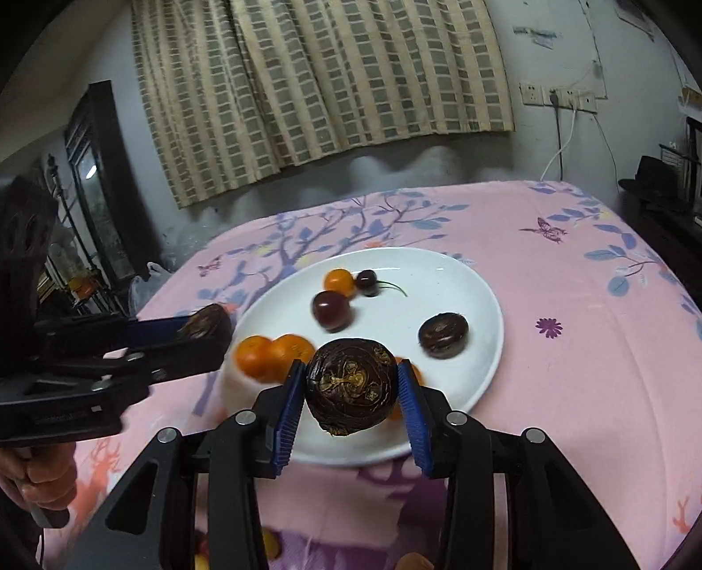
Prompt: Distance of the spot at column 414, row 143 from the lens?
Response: The depth is 0.838 m.

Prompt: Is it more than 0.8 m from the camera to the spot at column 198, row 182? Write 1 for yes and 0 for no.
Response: 1

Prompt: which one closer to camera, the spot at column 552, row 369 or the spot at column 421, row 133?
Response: The spot at column 552, row 369, by the look of it.

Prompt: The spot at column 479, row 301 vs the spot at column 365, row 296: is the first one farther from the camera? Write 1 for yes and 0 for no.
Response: 0

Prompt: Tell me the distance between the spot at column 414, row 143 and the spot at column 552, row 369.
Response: I get 0.878 m.

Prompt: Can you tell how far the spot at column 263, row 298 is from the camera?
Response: Its depth is about 0.306 m.

